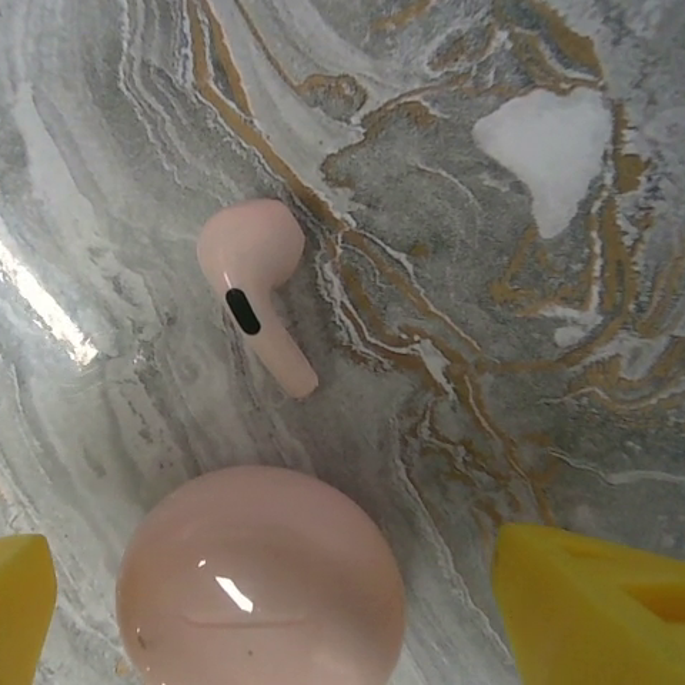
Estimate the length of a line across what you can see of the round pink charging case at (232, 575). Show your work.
True size ≈ 4.6 cm
Edges: (120, 575), (398, 575)
Size in pixels = 398 - 120 = 278 px
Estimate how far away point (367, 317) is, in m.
0.094
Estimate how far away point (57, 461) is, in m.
0.107
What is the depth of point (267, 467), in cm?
9.7
